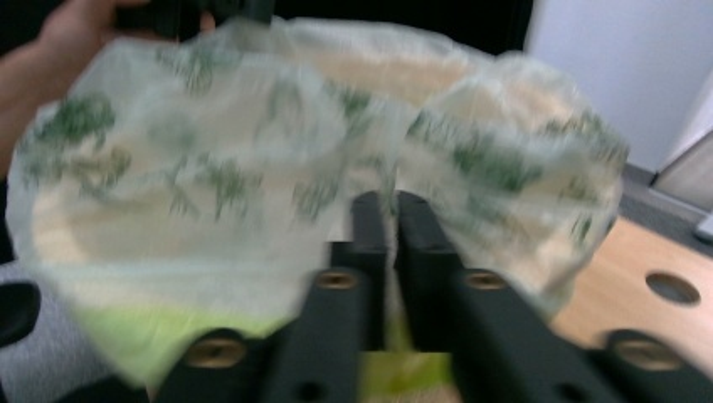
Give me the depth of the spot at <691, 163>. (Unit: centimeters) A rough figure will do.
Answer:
Approx. 169 cm
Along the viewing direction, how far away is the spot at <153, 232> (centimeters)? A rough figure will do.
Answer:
Approx. 12 cm
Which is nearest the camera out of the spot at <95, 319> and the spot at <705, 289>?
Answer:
The spot at <95, 319>
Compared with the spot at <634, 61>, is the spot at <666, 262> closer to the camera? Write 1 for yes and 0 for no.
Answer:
1
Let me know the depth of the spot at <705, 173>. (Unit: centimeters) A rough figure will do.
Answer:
Approx. 163 cm
